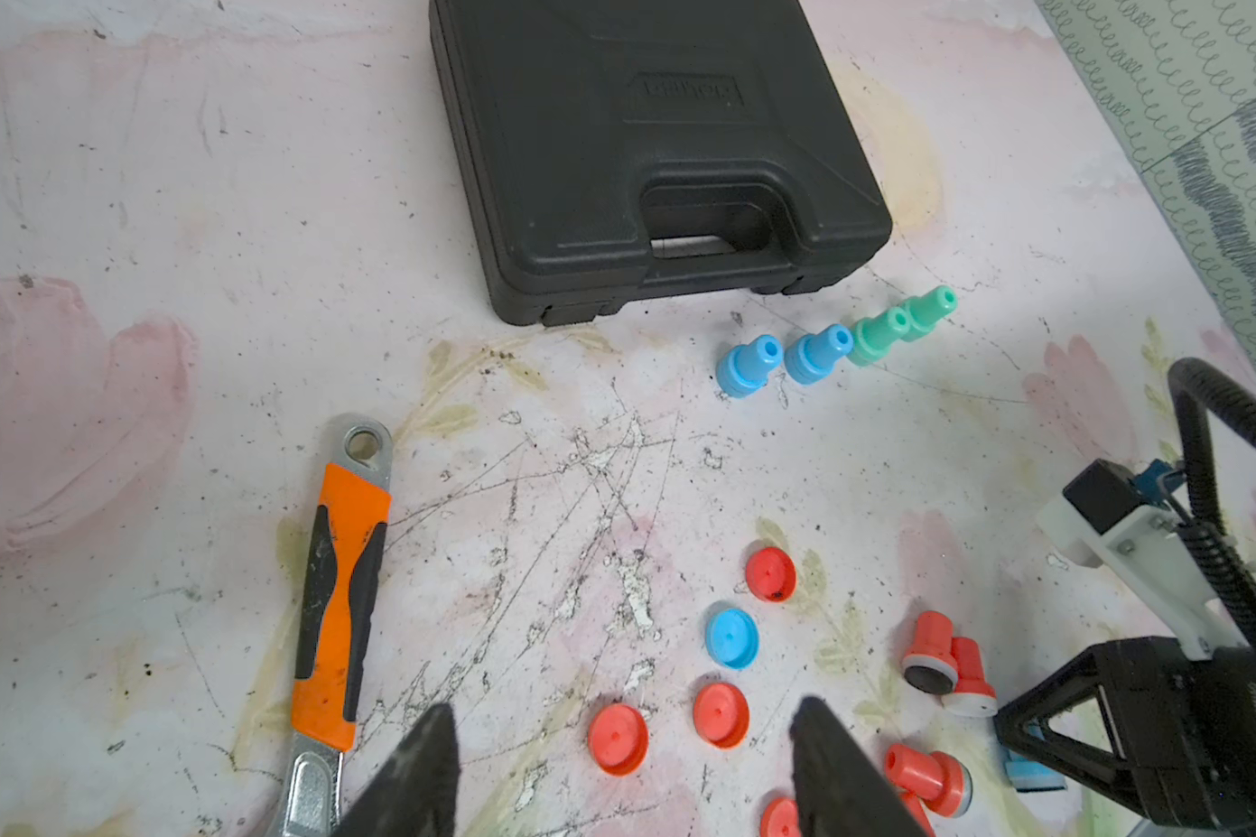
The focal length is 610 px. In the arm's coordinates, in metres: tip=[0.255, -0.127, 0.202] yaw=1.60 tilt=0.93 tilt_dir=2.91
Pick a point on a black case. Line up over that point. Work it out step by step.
Black case: at (659, 149)
Where the gripper would land: (482, 703)
Error right in the image ≈ 0.057 m
Error up in the image ≈ 0.236 m
Image right, in the arm's axes = (cos(yaw), sin(yaw)) = (cos(1.60), sin(1.60)) = (-0.029, 1.000)
Image up, in the arm's axes = (-sin(yaw), cos(yaw)) = (-1.000, -0.029)
Move = error right * image right + error up * image up = 0.057 * (-0.029, 1.000) + 0.236 * (-1.000, -0.029) = (-0.238, 0.050) m
Target = tip + move = (0.255, -0.127) + (-0.238, 0.050) = (0.017, -0.077) m
Distance to move = sqrt((-0.238)^2 + 0.050^2) = 0.243 m
Already lined up (within 0.02 m)? 0.243 >= 0.02, so no
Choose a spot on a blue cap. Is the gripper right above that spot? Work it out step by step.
Blue cap: at (731, 638)
Where the gripper would land: (482, 703)
Error right in the image ≈ 0.120 m
Error up in the image ≈ 0.026 m
Image right, in the arm's axes = (cos(yaw), sin(yaw)) = (cos(1.60), sin(1.60)) = (-0.029, 1.000)
Image up, in the arm's axes = (-sin(yaw), cos(yaw)) = (-1.000, -0.029)
Move = error right * image right + error up * image up = 0.120 * (-0.029, 1.000) + 0.026 * (-1.000, -0.029) = (-0.029, 0.119) m
Target = tip + move = (0.255, -0.127) + (-0.029, 0.119) = (0.226, -0.008) m
Distance to move = sqrt((-0.029)^2 + 0.119^2) = 0.122 m
Lined up (within 0.02 m)? 0.122 >= 0.02, so no
